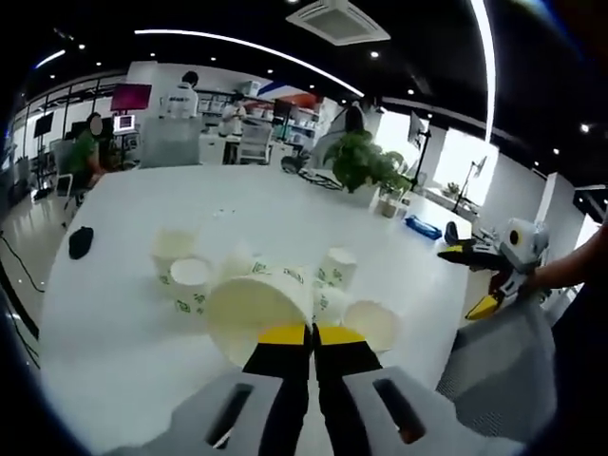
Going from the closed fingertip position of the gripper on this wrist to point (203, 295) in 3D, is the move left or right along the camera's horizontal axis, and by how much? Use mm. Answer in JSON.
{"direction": "left", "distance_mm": 112}

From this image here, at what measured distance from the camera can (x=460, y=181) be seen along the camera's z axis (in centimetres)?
412.2

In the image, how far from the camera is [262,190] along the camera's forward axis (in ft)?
2.504

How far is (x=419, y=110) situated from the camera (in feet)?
14.682

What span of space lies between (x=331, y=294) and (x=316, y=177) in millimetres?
1020

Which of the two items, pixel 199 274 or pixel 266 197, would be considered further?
pixel 266 197

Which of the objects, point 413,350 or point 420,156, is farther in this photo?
point 420,156

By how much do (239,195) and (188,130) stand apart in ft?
3.403

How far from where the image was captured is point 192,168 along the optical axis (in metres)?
0.867

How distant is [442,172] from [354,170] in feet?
17.282

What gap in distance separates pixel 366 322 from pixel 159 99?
16.953 ft

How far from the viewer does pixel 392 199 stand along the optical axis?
32.67 inches

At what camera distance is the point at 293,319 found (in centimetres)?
10.0

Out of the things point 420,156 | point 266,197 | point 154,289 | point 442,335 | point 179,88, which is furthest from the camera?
point 420,156

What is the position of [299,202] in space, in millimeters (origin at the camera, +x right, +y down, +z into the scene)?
(-34, -91, 735)

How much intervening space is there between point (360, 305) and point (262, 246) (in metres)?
0.271

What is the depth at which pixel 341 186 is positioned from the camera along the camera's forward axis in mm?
1115

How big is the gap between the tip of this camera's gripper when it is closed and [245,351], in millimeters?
52

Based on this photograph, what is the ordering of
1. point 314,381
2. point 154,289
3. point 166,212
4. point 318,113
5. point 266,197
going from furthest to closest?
point 318,113, point 266,197, point 166,212, point 154,289, point 314,381

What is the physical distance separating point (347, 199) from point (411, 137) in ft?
5.072

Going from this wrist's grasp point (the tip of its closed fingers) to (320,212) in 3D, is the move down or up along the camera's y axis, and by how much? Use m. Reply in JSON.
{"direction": "up", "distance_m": 0.103}

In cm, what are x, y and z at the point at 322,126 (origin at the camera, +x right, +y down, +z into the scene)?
(43.5, -324.4, 590.5)

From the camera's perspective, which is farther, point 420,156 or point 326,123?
point 326,123

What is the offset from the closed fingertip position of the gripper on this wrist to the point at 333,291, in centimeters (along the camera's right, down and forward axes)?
(3.7, 3.7, 14.2)

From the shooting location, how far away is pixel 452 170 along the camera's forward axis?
14.041 ft

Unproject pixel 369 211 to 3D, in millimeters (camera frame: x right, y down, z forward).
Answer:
(261, -71, 846)

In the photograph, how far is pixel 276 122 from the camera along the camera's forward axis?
13.822ft
